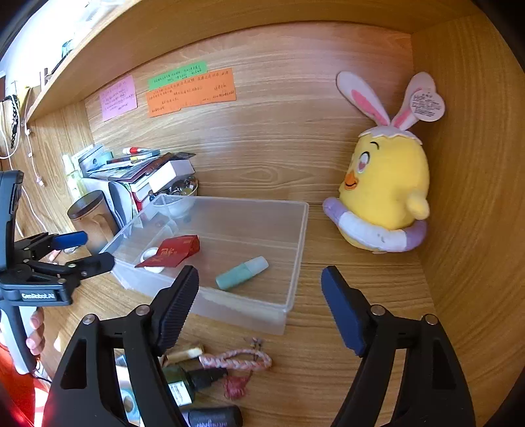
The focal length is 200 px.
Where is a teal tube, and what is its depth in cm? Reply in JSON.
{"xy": [243, 273], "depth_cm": 25.5}
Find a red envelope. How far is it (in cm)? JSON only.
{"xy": [176, 251], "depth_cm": 25.6}
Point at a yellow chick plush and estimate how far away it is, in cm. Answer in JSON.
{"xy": [384, 191], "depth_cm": 20.0}
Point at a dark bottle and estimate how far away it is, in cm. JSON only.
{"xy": [194, 378], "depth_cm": 13.6}
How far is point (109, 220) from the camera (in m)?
0.317
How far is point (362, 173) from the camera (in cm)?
22.6
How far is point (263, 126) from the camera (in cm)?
33.7
